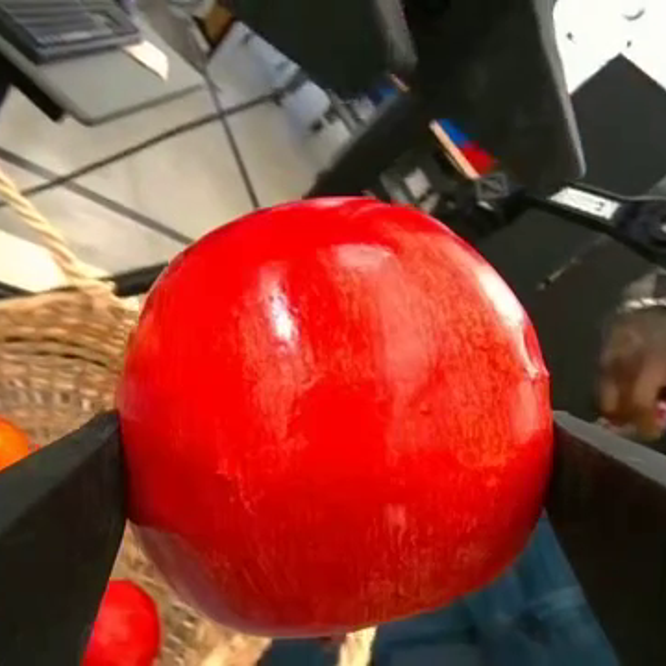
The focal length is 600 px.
- I'm about to grab the red apple at column 335, row 409. How wide is it? (in centimetres)
- 6.8 centimetres
- Checking: how far is the red apple at column 335, row 409 from my camera right now? (in centimetres)
- 8.4 centimetres
- Could you estimate how far the basket is from the camera? (in centimetres)
- 53.0 centimetres
- Distance from the red apple at column 335, row 409 to the basket at column 15, row 357? (in centimetres)
- 50.6 centimetres
